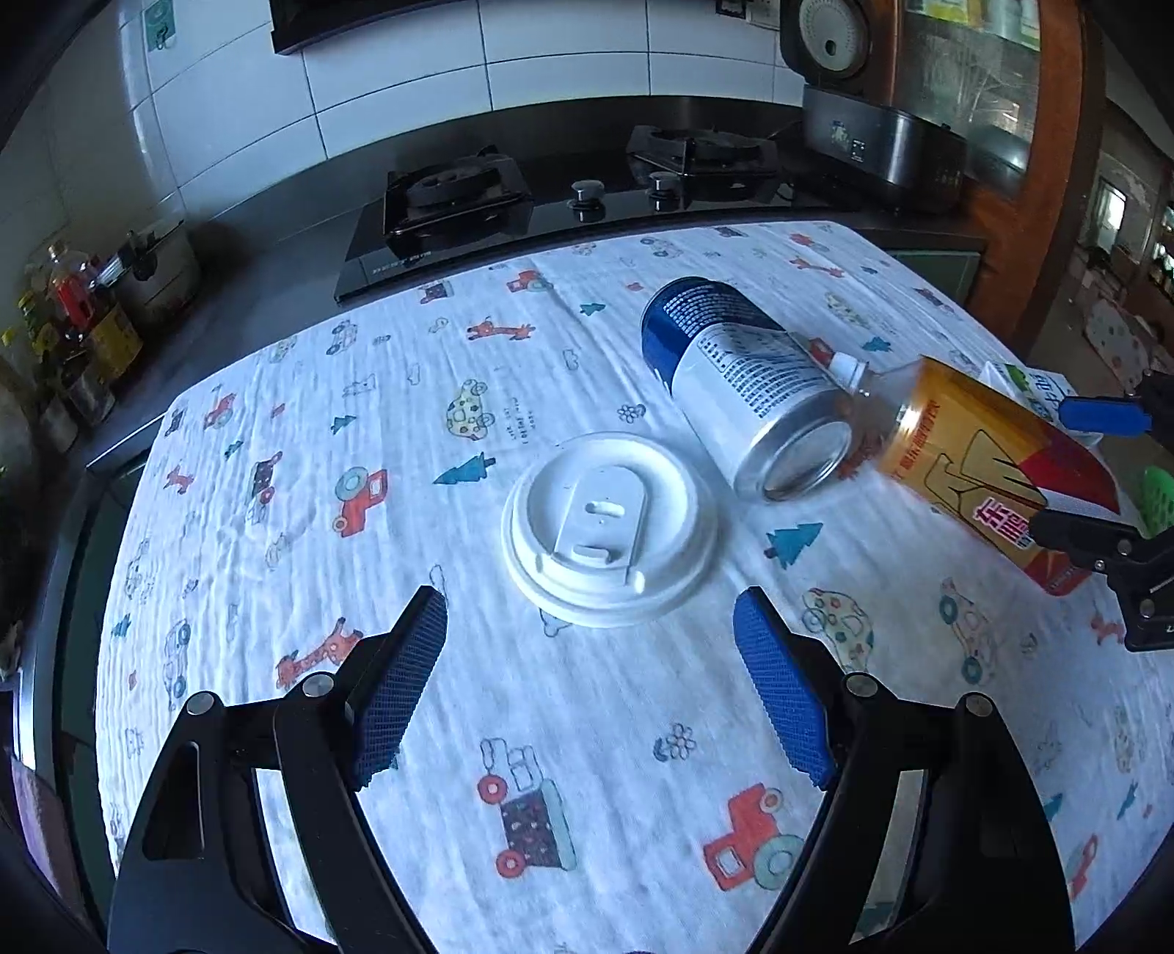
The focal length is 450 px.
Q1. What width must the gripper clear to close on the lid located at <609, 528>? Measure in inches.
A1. 3.4

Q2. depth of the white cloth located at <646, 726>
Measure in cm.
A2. 14.1

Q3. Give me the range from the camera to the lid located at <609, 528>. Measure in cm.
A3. 17.4

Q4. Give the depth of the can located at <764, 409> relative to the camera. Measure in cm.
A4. 15.4

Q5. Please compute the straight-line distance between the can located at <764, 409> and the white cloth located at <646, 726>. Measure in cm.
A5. 12.1

